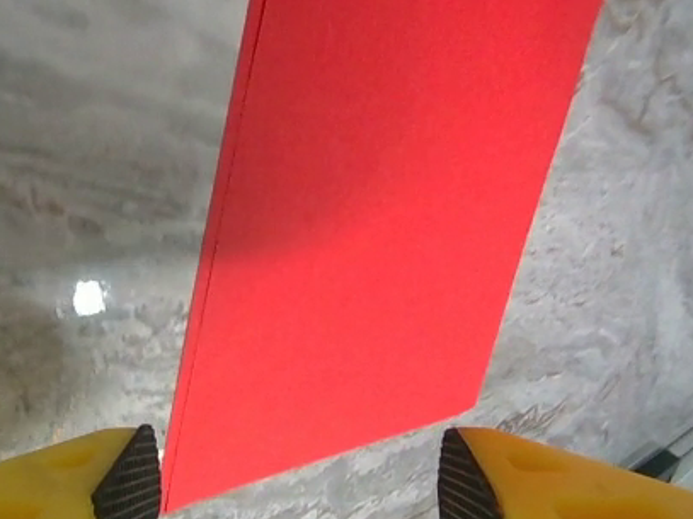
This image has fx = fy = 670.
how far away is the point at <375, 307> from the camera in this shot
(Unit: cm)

Roughly 14.4 centimetres.

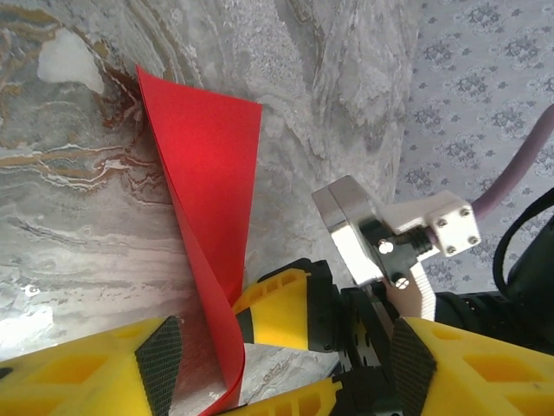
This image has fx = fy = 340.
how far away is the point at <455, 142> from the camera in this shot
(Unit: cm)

Roughly 60.3 centimetres.

